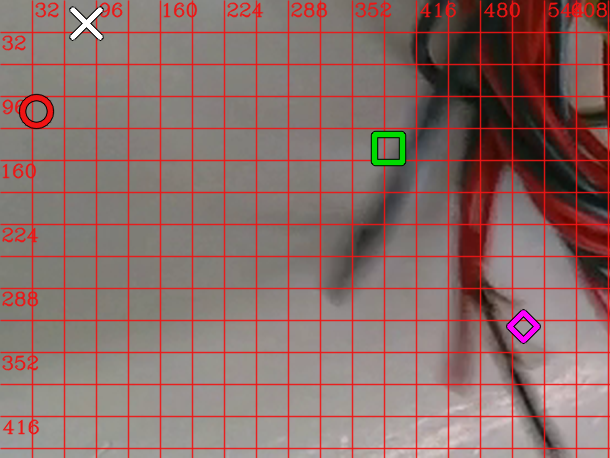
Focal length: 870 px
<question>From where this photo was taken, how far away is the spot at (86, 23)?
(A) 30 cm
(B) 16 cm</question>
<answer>(B) 16 cm</answer>
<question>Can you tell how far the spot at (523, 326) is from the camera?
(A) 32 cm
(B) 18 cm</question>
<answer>(B) 18 cm</answer>
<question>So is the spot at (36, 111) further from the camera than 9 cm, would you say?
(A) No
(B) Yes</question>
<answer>(B) Yes</answer>
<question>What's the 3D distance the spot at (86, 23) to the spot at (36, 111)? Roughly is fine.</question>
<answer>2 cm.</answer>
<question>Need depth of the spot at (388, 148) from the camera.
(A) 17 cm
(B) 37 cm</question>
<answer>(A) 17 cm</answer>
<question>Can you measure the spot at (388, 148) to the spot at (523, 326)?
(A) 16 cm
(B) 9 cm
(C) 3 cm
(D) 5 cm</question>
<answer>(D) 5 cm</answer>
